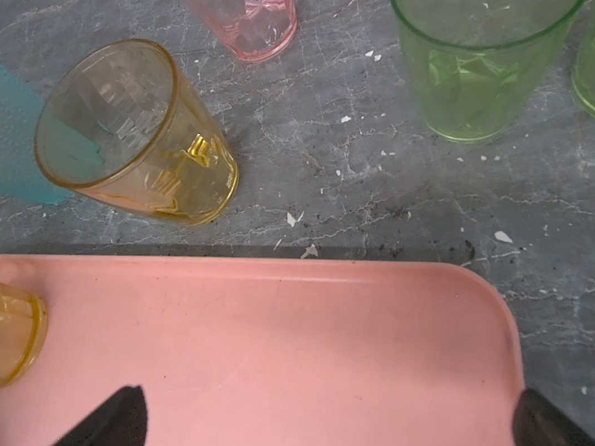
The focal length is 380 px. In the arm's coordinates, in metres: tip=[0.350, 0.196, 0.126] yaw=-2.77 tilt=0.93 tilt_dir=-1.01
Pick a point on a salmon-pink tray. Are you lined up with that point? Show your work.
Salmon-pink tray: pixel (331, 382)
Where the gripper would land, going straight down: (378, 392)
Gap right in the image ~ -0.024 m
Gap up in the image ~ 0.004 m
Image right, in the arm's axes = (cos(yaw), sin(yaw)) = (cos(-2.77), sin(-2.77)) = (-0.932, -0.363)
Image up, in the arm's axes = (-sin(yaw), cos(yaw)) = (0.363, -0.932)
Move = gap right * image right + gap up * image up = -0.024 * (-0.932, -0.363) + 0.004 * (0.363, -0.932) = (0.024, 0.005) m
Target = tip + move = (0.350, 0.196) + (0.024, 0.005) = (0.374, 0.201) m
Distance to move = sqrt(0.024**2 + 0.005**2) = 0.025 m
Lined up (within 0.02 m)? 0.025 >= 0.02, so no
